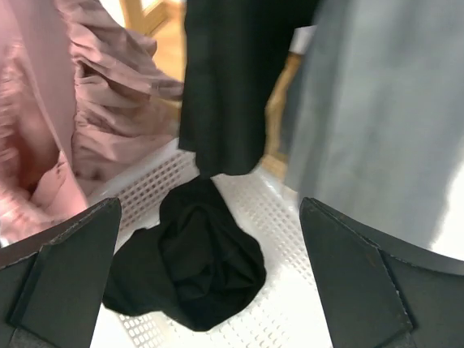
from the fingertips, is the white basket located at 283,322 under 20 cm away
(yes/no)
No
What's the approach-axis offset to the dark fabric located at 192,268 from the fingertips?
0.066 m
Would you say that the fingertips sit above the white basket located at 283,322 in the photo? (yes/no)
Yes
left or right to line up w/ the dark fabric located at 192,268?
Left
